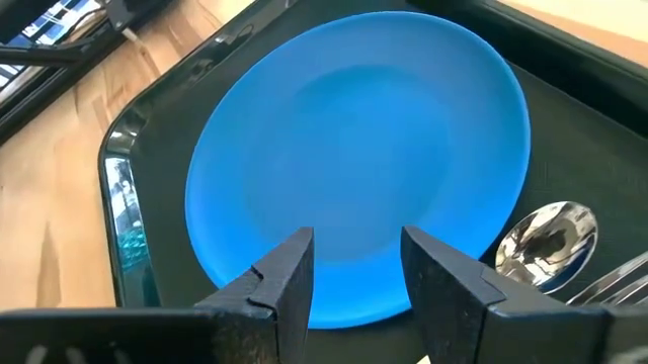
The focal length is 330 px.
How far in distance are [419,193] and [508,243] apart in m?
0.057

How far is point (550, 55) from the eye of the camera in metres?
0.208

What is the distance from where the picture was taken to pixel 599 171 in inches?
7.08

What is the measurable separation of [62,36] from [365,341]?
2.175 feet

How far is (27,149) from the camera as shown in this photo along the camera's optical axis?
0.456 metres

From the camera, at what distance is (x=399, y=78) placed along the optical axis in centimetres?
25.3

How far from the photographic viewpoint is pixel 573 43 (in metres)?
0.198

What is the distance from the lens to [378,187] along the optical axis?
0.223m

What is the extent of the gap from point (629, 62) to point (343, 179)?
178 millimetres

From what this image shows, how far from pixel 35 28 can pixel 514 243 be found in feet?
2.805

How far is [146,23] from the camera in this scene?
0.490m

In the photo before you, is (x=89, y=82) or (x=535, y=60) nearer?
(x=535, y=60)

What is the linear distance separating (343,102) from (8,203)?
0.446m

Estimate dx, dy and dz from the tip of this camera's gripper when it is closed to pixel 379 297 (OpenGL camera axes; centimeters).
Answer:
(1.7, -4.7, -7.7)

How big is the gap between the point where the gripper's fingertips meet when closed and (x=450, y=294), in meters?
0.041

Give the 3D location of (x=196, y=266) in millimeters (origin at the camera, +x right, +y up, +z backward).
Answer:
(-103, -65, -254)

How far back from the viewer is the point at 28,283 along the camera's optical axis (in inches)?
12.73

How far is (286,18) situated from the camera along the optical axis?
0.357m

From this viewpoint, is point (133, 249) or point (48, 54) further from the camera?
point (48, 54)

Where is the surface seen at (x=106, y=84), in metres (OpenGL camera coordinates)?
(-0.312, 0.137, -0.453)

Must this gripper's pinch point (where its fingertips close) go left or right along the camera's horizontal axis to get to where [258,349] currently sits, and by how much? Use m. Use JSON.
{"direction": "left", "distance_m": 0.021}

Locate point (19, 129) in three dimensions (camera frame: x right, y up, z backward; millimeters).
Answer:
(-470, 80, -492)

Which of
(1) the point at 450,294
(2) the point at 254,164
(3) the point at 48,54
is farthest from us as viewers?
(3) the point at 48,54

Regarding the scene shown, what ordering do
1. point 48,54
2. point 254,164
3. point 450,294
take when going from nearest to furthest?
point 450,294, point 254,164, point 48,54

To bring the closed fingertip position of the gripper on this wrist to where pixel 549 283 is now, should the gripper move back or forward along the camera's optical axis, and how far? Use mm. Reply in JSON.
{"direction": "forward", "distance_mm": 56}

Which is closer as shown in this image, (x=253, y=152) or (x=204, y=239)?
(x=204, y=239)

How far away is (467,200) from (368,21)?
6.78 inches
